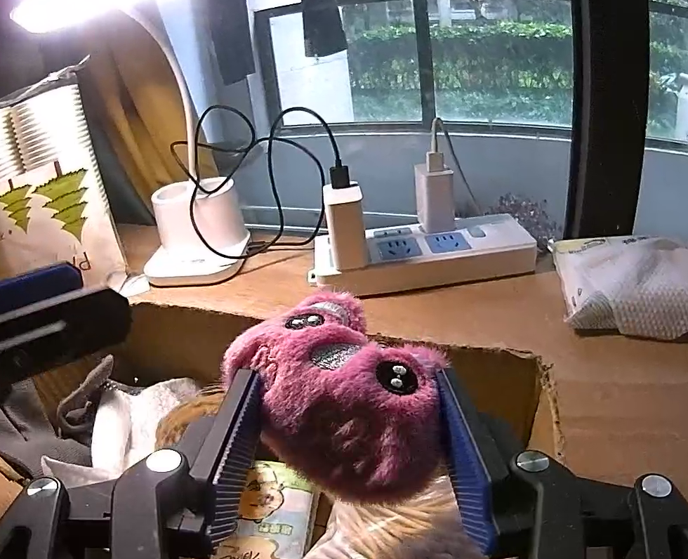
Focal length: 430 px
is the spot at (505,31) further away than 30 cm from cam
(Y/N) Y
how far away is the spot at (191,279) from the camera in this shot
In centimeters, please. Around 38.7 cm
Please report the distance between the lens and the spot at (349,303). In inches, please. Around 5.6 in
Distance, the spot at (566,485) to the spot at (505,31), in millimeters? Around 482 mm
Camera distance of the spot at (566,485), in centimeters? Around 6.7 cm
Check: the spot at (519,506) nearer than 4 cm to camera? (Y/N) N
